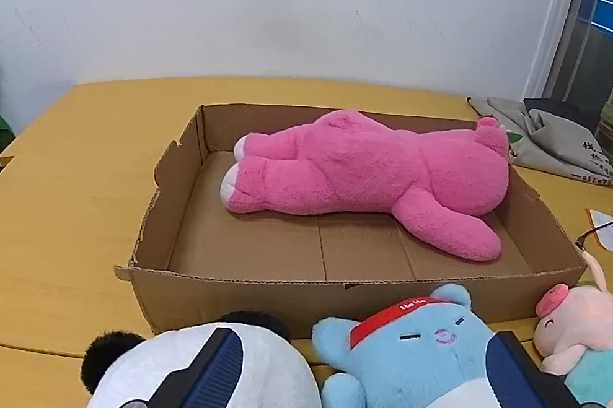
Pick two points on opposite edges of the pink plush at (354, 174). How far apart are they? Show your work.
Real size: about 34.5 cm
Edge pixels: (236, 162), (506, 191)
Size in the image = sqrt((506 - 236)^2 + (191 - 162)^2) = 272 px
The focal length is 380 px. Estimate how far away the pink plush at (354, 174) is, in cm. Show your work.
Depth = focal length * real size / size in the image = 380 * 34.5 / 272 = 48.2 cm
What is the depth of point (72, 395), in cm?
24.4
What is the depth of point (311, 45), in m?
0.88
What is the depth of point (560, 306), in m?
0.34
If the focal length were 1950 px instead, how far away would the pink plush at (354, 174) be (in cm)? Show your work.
Depth = focal length * real size / size in the image = 1950 * 34.5 / 272 = 247.3 cm
